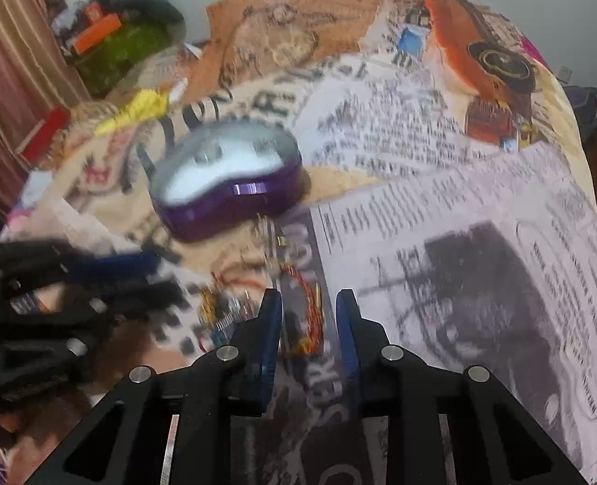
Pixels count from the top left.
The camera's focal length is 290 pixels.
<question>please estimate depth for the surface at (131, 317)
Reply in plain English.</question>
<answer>The z-distance from the camera to the surface at (131, 317) is 12.1 centimeters.</answer>
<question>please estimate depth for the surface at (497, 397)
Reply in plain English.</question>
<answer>The z-distance from the camera to the surface at (497, 397) is 5.3 centimeters.</answer>
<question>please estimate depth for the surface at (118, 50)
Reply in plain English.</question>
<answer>The z-distance from the camera to the surface at (118, 50) is 102.9 centimeters.</answer>
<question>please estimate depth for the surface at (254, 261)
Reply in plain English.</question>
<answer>The z-distance from the camera to the surface at (254, 261) is 16.5 centimeters.</answer>
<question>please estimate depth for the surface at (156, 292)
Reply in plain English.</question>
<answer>The z-distance from the camera to the surface at (156, 292) is 13.7 centimeters.</answer>
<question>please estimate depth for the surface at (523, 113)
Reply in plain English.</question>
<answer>The z-distance from the camera to the surface at (523, 113) is 32.8 centimeters.</answer>
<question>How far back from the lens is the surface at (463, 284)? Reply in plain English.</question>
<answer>The camera sees the surface at (463, 284) at a depth of 13.3 centimeters.</answer>
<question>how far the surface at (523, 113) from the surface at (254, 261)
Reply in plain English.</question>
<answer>Straight-line distance, the surface at (523, 113) to the surface at (254, 261): 48.5 centimeters.</answer>
